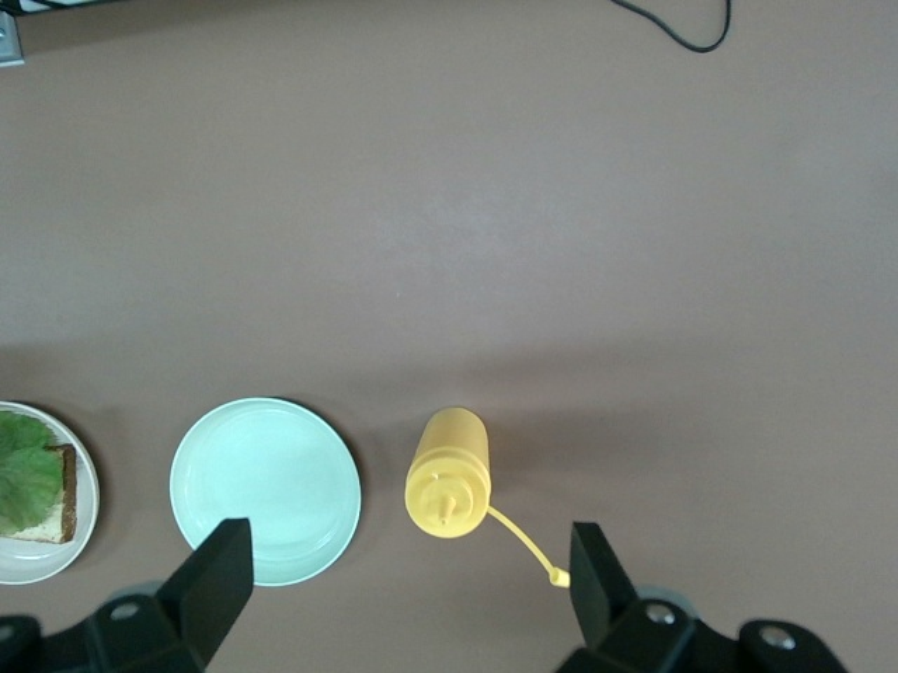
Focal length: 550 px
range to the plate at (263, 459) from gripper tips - 17.5in
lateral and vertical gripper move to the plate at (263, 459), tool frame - left: 7.2in and down: 4.4in
